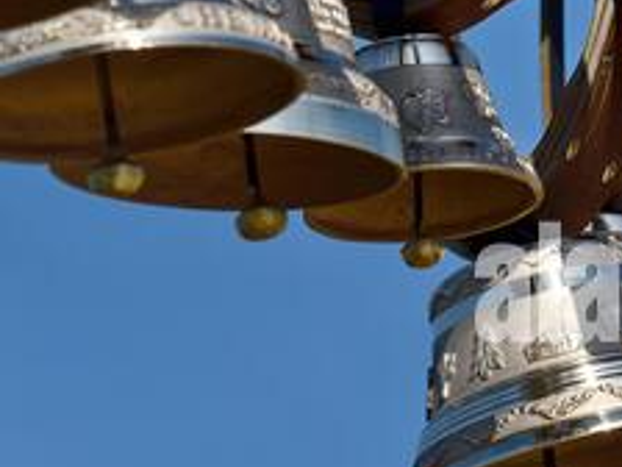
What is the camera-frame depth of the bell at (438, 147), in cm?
512.1
